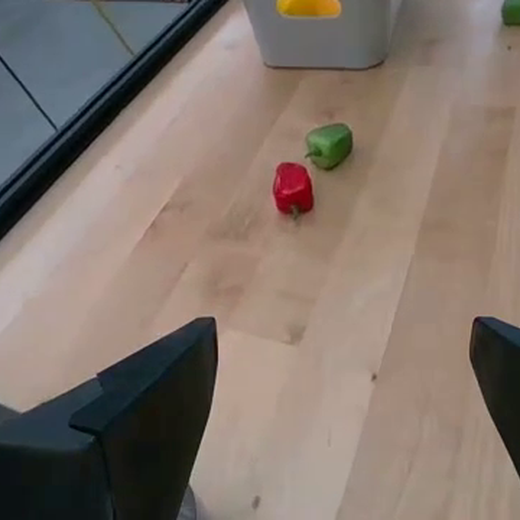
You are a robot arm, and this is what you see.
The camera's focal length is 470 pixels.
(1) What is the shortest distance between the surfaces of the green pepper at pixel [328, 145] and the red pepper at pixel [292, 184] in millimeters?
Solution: 22 mm
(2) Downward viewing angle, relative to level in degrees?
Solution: 49°
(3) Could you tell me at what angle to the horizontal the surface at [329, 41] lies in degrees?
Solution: 88°
